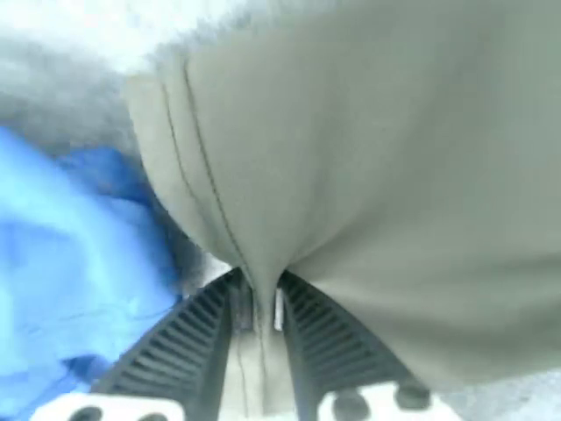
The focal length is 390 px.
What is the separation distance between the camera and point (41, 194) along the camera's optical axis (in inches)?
4.33

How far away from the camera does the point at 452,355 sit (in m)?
0.166

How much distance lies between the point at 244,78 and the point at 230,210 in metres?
0.048

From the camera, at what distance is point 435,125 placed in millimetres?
144

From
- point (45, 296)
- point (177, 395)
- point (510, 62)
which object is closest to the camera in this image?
point (177, 395)

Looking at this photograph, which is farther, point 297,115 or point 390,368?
point 297,115

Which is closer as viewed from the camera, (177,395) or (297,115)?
(177,395)

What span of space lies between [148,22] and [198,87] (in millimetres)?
25

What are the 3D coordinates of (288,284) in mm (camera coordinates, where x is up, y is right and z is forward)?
(-26, 3, 138)

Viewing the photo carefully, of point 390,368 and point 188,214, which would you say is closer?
point 390,368

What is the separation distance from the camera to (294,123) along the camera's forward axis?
0.143 metres

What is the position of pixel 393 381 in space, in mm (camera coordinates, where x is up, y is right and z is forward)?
(-38, 25, 88)

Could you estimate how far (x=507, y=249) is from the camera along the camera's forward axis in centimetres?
15.5

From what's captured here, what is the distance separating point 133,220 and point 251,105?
0.058m

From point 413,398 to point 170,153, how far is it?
4.36 inches

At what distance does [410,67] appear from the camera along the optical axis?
0.140 meters

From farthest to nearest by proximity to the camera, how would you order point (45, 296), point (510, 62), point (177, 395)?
point (510, 62) → point (45, 296) → point (177, 395)

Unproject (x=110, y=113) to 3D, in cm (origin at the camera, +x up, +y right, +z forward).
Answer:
(3.5, -6.0, 14.2)

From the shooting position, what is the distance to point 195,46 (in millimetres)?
136

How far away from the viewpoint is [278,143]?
0.474ft

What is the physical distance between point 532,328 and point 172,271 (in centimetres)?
14.5

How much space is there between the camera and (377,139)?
14.5cm

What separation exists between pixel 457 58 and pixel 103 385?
14.5 centimetres
